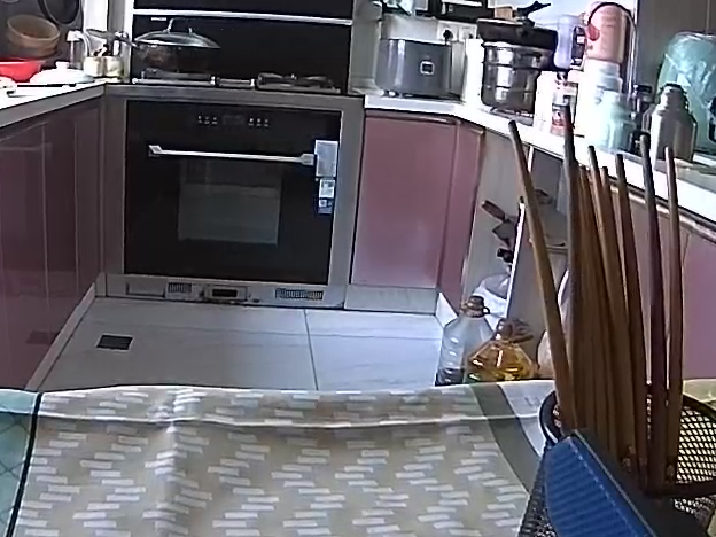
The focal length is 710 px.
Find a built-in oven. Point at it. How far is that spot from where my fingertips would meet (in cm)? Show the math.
Where the fingertips would meet: at (262, 425), depth ≈ 13.1 cm
Built-in oven: at (242, 210), depth ≈ 253.6 cm
Ahead = object depth - fingertip depth = 253.6 - 13.1 = 240.5 cm
Right of the fingertips ≈ -7.4 cm
Down from the fingertips ≈ -14.4 cm
Total distance = sqrt(ahead^2 + right^2 + down^2) = sqrt(240.5^2 + (-7.4)^2 + (-14.4)^2) = 241.0 cm
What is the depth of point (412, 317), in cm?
260.7
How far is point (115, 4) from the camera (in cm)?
282.7
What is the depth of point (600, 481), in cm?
9.3
